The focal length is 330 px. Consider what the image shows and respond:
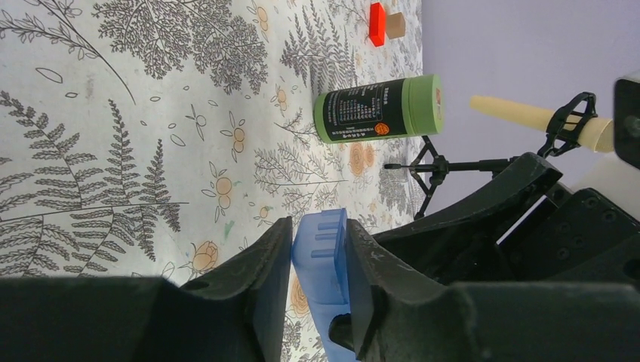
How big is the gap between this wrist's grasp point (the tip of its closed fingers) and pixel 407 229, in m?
0.054

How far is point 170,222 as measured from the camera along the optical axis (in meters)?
0.170

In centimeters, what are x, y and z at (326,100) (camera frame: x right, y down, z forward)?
(0.4, -7.6, 29.6)

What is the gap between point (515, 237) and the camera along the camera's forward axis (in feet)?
0.570

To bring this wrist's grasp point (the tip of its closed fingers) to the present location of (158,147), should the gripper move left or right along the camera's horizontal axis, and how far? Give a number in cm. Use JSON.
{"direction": "left", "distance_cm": 8.1}

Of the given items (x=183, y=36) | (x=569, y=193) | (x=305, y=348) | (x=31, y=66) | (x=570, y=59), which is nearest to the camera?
(x=31, y=66)

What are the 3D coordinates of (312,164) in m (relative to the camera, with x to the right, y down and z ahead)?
(-0.008, -0.018, 0.298)

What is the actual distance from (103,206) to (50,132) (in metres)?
0.035

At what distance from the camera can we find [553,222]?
0.501 feet

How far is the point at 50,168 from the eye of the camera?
0.410 feet

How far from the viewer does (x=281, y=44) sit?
259 millimetres

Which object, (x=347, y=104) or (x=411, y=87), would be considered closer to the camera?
(x=411, y=87)

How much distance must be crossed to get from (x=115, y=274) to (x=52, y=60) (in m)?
0.094

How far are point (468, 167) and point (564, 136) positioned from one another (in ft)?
0.455

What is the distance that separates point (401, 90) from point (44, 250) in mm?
241

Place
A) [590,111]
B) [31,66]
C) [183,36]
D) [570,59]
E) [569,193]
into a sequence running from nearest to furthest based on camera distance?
[31,66] → [569,193] → [183,36] → [590,111] → [570,59]

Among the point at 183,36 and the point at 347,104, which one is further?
the point at 347,104

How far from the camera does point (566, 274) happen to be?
4.97 inches

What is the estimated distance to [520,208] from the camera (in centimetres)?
16.4

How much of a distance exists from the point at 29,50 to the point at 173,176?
76mm

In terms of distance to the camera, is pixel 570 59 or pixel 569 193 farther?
pixel 570 59

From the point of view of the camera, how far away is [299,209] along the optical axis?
27.7cm

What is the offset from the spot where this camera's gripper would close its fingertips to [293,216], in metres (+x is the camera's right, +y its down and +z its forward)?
(-0.021, 0.008, 0.121)

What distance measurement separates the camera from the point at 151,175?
16.1 cm

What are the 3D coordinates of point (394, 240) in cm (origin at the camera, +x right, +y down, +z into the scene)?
(3.8, 3.0, 17.0)

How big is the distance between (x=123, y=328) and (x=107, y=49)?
0.155 metres

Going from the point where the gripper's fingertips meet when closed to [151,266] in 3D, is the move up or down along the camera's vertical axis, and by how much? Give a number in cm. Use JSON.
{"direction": "down", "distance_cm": 2.2}
